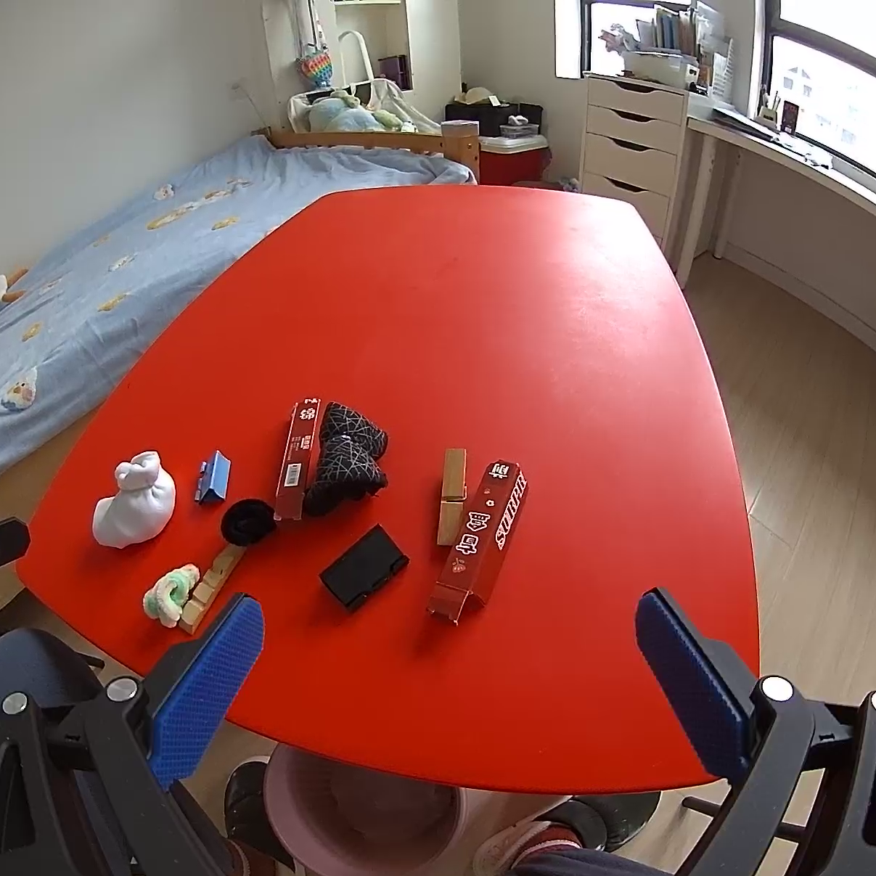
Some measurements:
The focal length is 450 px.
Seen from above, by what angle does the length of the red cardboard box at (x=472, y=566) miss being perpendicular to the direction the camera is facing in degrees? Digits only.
68
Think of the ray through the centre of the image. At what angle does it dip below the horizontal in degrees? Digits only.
48
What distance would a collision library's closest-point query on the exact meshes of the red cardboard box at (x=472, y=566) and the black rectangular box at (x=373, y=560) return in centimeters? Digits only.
2.2
